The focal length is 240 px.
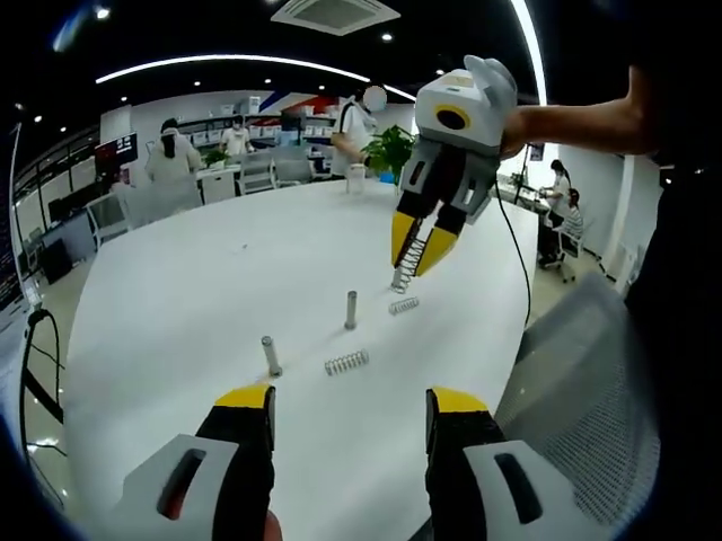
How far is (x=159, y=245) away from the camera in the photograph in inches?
21.34

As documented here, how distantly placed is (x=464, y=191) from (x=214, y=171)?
130.09 inches

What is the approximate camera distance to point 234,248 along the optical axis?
20.80 inches

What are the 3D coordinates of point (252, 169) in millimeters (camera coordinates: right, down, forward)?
(-1324, -1436, 2637)

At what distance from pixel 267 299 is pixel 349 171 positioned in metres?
0.84

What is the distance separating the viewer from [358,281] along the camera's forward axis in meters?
0.44

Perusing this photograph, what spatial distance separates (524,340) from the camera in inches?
13.14

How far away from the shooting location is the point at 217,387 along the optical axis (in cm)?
22.5

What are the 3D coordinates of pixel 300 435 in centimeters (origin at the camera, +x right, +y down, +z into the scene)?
(-5.3, 15.1, 19.4)

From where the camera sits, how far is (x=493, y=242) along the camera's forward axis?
688 mm

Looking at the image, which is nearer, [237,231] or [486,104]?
[486,104]

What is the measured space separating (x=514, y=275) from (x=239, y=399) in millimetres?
619

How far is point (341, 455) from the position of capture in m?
0.18

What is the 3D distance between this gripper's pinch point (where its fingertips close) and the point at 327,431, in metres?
0.13

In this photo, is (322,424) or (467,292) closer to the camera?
(322,424)

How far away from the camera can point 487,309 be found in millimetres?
383

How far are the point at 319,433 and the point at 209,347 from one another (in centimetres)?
18.8

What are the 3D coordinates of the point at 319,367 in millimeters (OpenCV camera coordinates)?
(-42, 104, 269)

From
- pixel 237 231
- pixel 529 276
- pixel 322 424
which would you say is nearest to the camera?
pixel 322 424

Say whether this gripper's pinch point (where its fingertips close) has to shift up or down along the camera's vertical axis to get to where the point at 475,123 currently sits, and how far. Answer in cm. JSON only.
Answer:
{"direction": "up", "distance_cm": 17.7}

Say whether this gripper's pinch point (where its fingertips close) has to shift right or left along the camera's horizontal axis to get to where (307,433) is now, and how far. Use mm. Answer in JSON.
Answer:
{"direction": "left", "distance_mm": 50}

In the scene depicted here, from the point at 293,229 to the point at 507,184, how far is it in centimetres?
426.2

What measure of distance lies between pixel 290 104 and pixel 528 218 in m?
6.36

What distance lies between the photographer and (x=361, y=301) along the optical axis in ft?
1.26

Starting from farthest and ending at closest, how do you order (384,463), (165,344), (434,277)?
1. (434,277)
2. (165,344)
3. (384,463)

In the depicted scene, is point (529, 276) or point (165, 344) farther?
point (529, 276)

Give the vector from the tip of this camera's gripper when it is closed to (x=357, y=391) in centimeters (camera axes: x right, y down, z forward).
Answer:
(-0.1, 6.4, 12.9)
